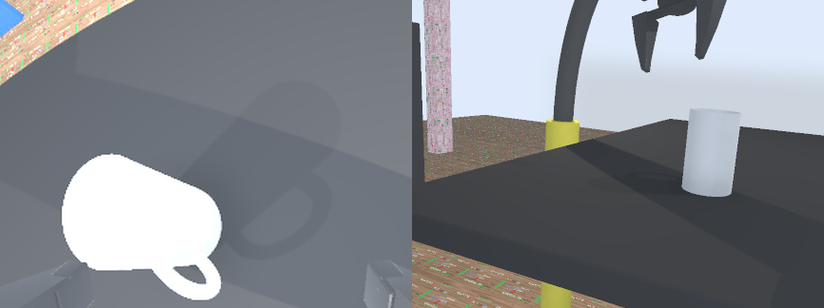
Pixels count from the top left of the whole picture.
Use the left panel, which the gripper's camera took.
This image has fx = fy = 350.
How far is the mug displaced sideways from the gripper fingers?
Left: 0.093 m.
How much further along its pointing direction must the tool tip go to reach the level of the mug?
Approx. 0.151 m.
